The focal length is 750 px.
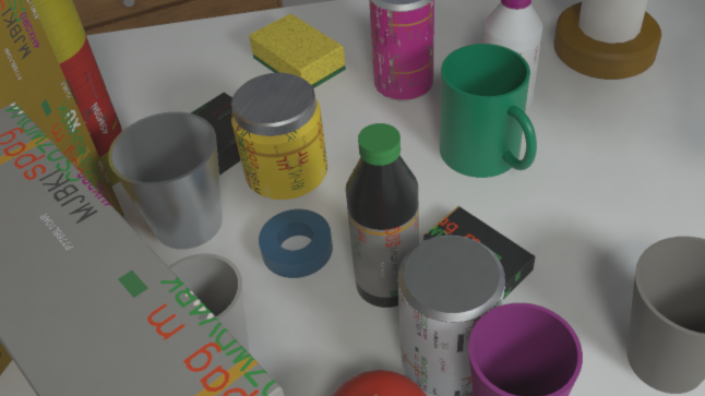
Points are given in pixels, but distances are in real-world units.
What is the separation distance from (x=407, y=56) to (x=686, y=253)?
1.133 ft

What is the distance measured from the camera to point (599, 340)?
59.4 centimetres

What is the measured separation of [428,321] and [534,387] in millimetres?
103

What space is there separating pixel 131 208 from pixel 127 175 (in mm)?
77

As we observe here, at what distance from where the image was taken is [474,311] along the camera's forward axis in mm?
493

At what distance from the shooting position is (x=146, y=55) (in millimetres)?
896

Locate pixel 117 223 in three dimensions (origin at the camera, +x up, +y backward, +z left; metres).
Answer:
(-0.010, -0.309, 0.095)

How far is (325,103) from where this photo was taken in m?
0.816

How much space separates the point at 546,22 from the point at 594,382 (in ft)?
1.583

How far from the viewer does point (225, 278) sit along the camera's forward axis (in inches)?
22.71

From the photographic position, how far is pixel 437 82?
0.828m

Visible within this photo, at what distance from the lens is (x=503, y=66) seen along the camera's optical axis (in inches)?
28.03

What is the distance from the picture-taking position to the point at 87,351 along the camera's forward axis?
26.9 cm

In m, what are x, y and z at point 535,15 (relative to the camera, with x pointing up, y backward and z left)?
(0.179, -0.721, -0.180)

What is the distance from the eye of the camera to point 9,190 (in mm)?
326

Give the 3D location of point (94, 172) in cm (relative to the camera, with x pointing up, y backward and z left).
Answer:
(2.2, -66.5, 22.4)
